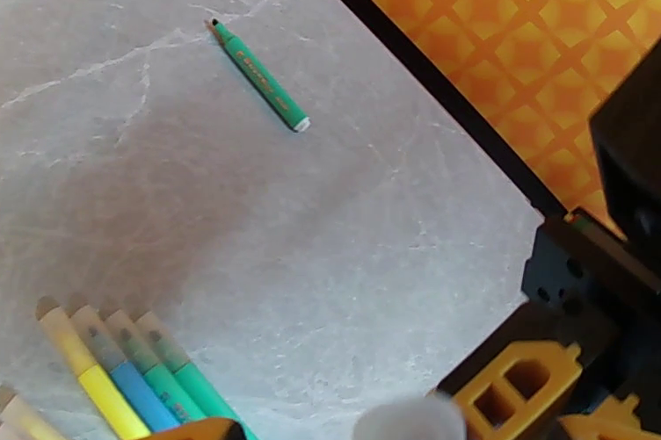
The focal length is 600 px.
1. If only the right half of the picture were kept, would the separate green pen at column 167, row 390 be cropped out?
yes
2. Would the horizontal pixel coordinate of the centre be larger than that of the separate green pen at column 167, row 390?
yes
